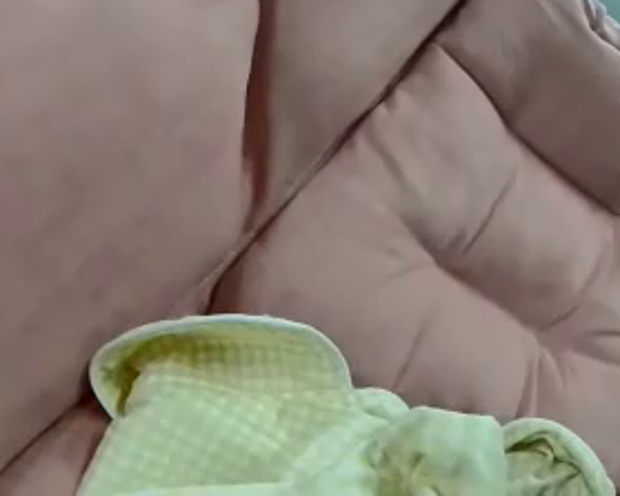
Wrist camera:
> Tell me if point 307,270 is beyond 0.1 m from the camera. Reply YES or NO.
YES
